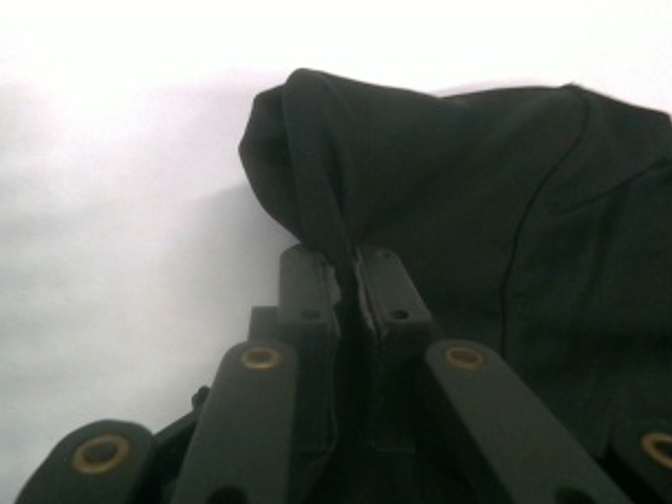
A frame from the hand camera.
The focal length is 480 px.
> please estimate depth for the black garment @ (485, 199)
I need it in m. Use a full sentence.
The black garment @ (485, 199) lies at roughly 0.191 m from the camera.
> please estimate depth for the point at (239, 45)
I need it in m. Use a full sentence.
The point at (239, 45) lies at roughly 0.181 m from the camera.
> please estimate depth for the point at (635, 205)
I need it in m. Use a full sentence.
The point at (635, 205) lies at roughly 0.216 m from the camera.
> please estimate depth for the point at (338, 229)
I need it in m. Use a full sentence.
The point at (338, 229) lies at roughly 0.119 m from the camera.
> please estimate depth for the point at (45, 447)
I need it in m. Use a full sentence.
The point at (45, 447) lies at roughly 0.127 m from the camera.
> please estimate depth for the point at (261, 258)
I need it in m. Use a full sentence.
The point at (261, 258) lies at roughly 0.163 m from the camera.
